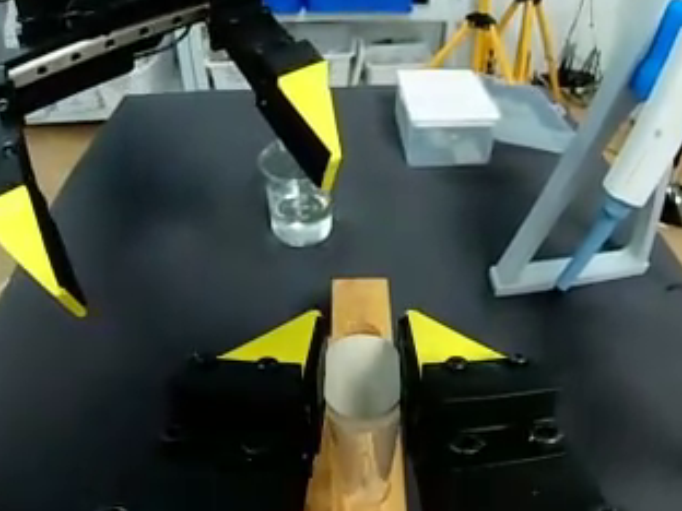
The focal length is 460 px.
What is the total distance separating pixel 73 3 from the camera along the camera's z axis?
13.7 centimetres

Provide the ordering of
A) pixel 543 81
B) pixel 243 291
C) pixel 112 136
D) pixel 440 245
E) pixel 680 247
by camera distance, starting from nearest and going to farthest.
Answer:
pixel 243 291 → pixel 440 245 → pixel 112 136 → pixel 680 247 → pixel 543 81

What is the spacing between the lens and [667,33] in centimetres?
20.3

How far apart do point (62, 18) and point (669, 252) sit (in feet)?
1.76

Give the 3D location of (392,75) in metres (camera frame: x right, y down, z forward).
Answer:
(0.226, -0.793, 1.921)

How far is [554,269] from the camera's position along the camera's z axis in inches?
15.24

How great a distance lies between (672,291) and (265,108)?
0.42 metres

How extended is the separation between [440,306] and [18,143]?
13.20 inches

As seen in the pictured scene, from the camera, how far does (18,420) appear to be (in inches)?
11.57

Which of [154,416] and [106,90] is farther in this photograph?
[106,90]

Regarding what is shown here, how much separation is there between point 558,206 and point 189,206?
0.36 m

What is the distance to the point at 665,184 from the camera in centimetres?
30.9

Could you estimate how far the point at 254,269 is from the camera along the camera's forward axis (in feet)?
1.38

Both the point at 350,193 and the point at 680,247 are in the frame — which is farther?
the point at 680,247

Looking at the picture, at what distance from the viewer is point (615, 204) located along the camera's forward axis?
22.7 cm

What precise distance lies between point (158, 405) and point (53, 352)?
0.12 metres

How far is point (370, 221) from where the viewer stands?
462 mm

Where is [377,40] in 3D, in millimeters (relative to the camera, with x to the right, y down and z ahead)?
(165, -1001, 1985)

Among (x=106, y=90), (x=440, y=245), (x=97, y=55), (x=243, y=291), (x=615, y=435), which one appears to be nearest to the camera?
(x=97, y=55)

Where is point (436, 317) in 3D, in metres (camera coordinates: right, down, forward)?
(0.078, 0.054, 0.378)

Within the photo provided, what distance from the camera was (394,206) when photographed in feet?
1.57

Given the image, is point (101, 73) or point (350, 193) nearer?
point (101, 73)

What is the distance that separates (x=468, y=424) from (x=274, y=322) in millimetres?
308
